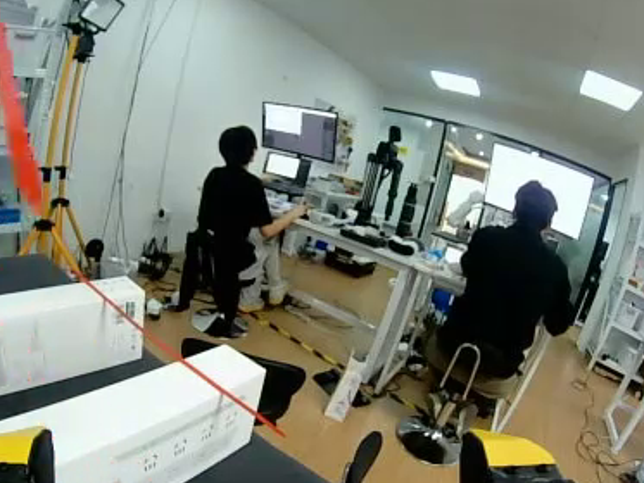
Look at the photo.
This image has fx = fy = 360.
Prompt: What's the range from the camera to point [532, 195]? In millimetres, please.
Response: 1267 mm.

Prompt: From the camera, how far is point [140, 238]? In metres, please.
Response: 2.790 m.

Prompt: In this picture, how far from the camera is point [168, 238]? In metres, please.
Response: 3.051 m.

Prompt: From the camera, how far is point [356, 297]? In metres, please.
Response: 3.424 m.

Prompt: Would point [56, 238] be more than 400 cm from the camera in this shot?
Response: Nope.

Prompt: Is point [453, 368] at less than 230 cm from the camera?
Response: Yep.

